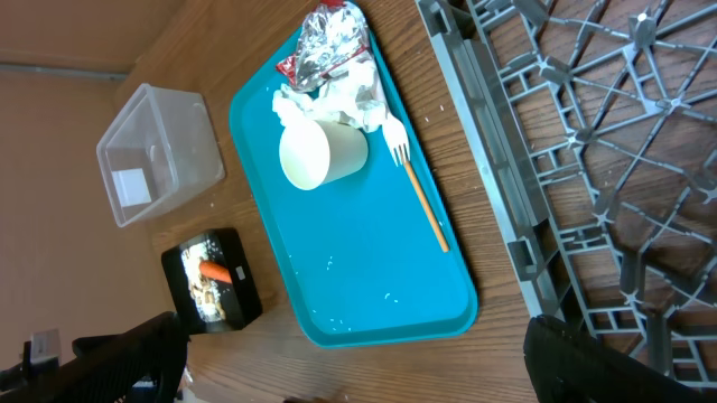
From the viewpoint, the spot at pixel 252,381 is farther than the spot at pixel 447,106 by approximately 0.344 m.
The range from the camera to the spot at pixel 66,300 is 0.788 m.
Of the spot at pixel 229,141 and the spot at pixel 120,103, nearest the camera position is the spot at pixel 229,141.
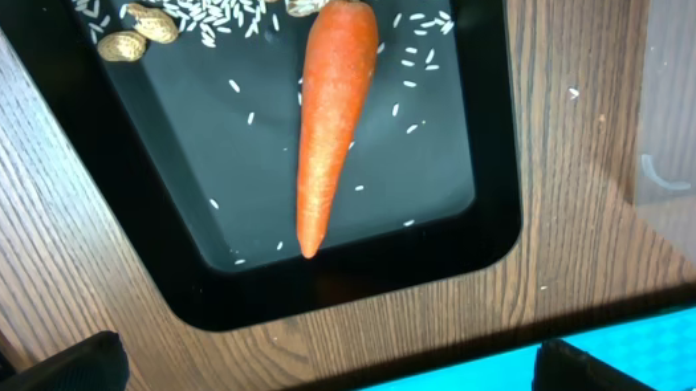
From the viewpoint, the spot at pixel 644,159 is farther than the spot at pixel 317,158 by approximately 0.041 m.
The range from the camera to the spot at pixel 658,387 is 0.338 m.
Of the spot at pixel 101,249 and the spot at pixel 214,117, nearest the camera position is the spot at pixel 214,117.
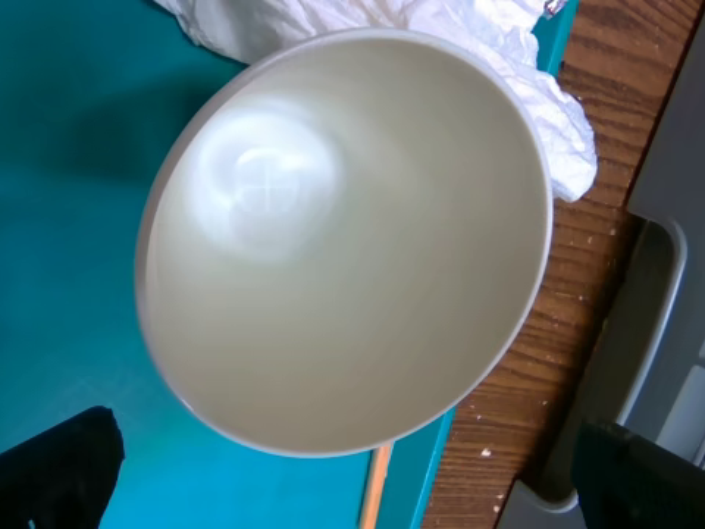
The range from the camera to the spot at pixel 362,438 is 0.093 m.
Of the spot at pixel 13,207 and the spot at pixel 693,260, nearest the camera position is the spot at pixel 13,207.
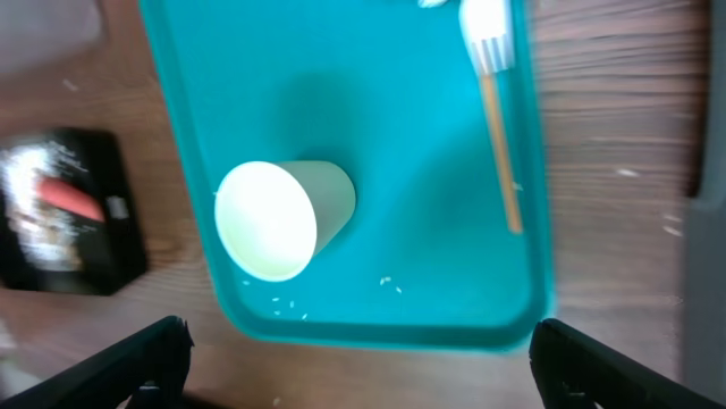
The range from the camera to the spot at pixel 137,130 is 0.384 m.
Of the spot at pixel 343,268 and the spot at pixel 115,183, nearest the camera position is the spot at pixel 343,268.
